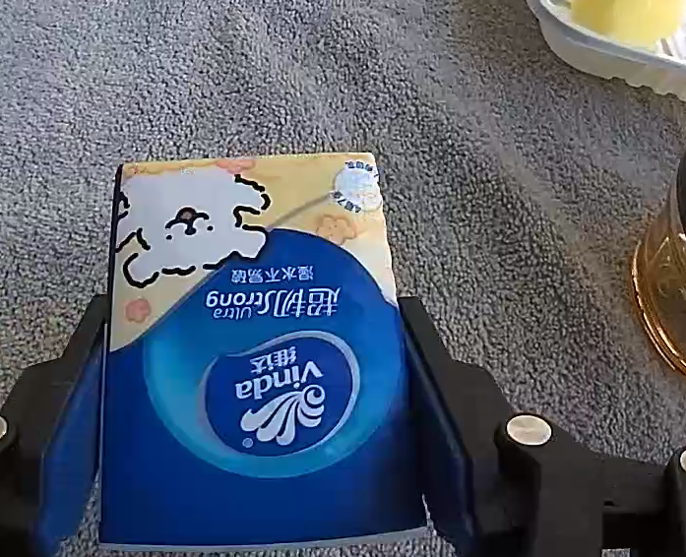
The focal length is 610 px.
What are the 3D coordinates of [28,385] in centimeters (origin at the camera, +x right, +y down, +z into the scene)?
(-4.9, 1.9, 8.6)

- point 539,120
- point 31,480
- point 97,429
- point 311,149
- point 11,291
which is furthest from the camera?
point 539,120

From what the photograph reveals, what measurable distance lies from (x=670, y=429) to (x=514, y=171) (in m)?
0.105

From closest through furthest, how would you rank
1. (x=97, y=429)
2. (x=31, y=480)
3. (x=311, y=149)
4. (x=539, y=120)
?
(x=31, y=480) < (x=97, y=429) < (x=311, y=149) < (x=539, y=120)

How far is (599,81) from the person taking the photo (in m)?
0.242

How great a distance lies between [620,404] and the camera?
17.4 cm

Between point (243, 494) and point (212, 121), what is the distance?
0.467 feet

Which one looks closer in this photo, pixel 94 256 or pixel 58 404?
pixel 58 404

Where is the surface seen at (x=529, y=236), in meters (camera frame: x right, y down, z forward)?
(0.062, -0.012, 0.196)

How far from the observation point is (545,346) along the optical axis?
0.592 ft

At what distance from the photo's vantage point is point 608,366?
0.178 m

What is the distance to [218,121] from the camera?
199mm

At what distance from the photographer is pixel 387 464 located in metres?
0.096

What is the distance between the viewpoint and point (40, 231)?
16.8cm

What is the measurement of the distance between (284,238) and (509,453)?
5.4 cm

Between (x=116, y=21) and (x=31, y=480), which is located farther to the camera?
(x=116, y=21)

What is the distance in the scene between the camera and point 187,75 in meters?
0.207

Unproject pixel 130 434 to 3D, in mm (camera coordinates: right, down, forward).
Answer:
(-33, 26, 92)

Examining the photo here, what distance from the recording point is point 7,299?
15.7cm

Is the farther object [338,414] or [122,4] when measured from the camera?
[122,4]

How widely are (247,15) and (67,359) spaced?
179 mm

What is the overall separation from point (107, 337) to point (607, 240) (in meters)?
0.171
